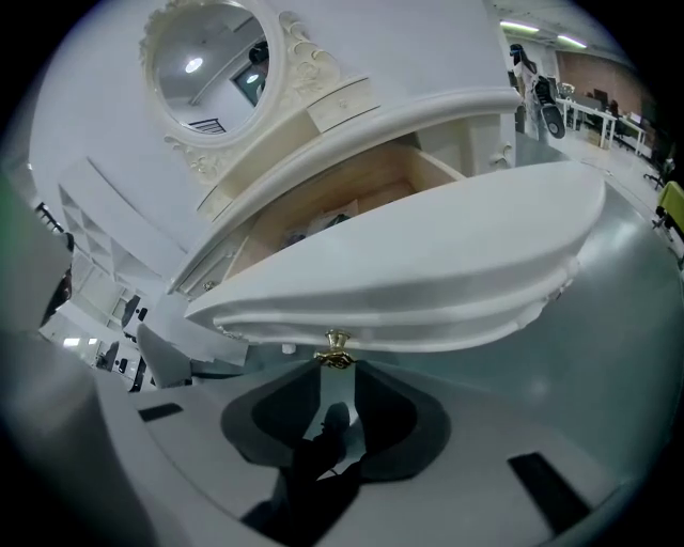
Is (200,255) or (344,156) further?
(200,255)

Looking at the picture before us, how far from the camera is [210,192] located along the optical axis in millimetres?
430

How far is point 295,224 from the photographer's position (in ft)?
1.03

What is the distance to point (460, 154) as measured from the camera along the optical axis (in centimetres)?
16.2

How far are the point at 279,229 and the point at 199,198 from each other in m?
0.67

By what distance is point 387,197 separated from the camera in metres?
0.25

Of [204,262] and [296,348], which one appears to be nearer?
[204,262]

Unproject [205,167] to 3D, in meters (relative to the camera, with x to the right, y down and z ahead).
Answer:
(-0.516, -0.447, 0.437)

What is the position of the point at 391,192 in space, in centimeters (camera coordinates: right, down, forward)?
(9.0, -15.3, 24.6)

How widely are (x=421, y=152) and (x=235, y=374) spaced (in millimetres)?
1575

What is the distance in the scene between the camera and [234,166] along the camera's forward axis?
38.2 cm

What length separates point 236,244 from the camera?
29.9 centimetres

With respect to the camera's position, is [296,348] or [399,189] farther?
[296,348]

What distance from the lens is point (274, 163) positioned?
46.4 centimetres

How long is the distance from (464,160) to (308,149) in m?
0.21

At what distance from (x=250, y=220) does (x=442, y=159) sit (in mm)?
335

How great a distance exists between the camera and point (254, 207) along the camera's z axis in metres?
0.21

